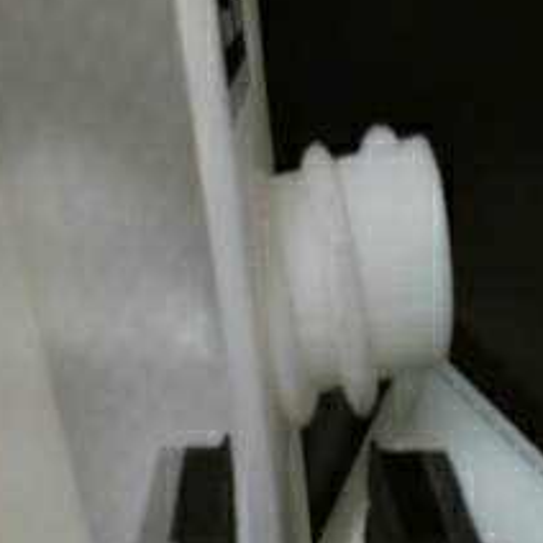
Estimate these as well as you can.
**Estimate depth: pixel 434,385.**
9.4 cm

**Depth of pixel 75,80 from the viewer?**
8.8 cm

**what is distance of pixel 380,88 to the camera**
8.9 cm

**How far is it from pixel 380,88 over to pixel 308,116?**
1.6 cm

